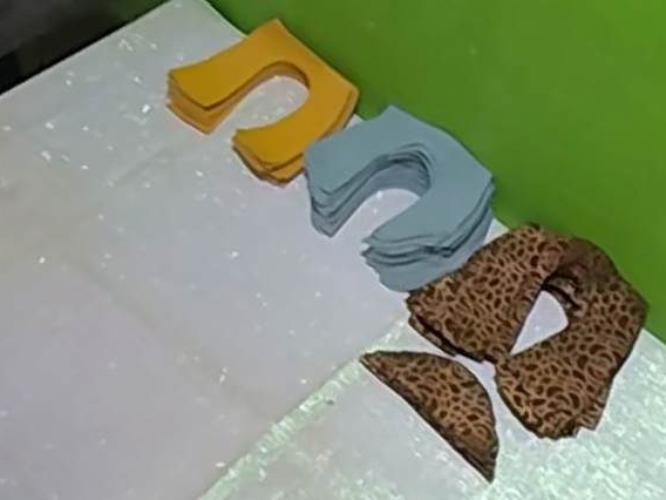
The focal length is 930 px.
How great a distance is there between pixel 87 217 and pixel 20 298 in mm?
89

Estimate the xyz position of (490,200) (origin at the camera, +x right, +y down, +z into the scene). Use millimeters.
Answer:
(133, -42, 781)

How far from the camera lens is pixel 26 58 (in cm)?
96.0

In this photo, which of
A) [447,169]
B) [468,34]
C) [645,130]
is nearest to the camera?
[645,130]

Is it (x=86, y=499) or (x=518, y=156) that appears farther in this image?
(x=518, y=156)

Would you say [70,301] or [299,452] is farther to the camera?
[70,301]

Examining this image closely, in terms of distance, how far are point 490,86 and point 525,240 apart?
0.417 feet

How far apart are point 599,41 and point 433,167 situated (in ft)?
0.713

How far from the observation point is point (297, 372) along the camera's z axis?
28.16 inches

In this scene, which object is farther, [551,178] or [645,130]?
[551,178]

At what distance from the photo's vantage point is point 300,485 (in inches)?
26.03

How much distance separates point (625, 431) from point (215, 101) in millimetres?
462

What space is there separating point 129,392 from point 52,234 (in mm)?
173

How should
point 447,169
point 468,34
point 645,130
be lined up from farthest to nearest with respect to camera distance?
point 447,169
point 468,34
point 645,130

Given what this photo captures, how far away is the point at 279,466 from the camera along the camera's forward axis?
0.668 meters

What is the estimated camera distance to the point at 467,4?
26.56 inches

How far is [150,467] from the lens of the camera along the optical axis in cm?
67.2

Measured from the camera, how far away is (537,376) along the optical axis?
0.688m

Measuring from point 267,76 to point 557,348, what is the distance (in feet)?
1.231

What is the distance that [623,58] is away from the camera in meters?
0.596

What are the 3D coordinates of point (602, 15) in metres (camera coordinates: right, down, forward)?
(0.170, -0.148, 0.584)

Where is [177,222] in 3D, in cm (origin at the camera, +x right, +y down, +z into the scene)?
(-13.3, -2.4, 80.1)

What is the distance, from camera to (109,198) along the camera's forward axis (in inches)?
32.08
